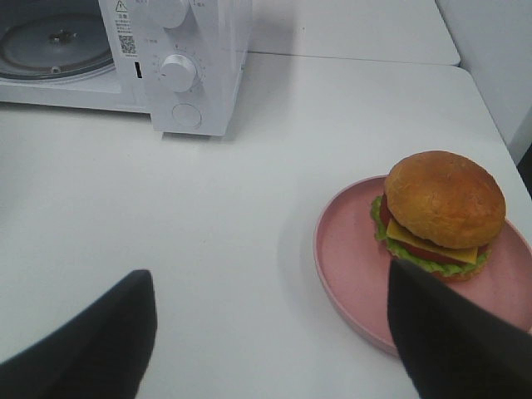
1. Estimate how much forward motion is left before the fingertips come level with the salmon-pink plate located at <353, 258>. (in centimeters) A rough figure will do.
27
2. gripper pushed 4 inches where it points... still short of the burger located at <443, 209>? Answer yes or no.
yes
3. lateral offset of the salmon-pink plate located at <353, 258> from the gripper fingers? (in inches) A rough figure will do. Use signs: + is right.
+3
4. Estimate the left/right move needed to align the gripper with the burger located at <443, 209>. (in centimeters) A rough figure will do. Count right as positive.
+15
